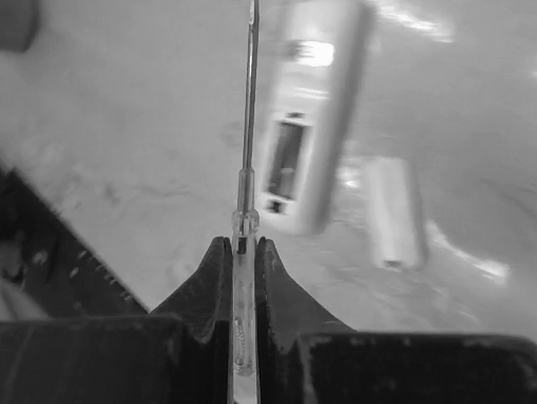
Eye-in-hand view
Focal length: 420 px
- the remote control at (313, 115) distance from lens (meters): 0.233
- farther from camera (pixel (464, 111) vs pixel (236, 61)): pixel (236, 61)
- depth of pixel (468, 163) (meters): 0.211
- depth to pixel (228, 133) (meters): 0.295
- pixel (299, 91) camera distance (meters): 0.235
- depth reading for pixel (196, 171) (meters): 0.317
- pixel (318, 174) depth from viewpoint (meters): 0.243
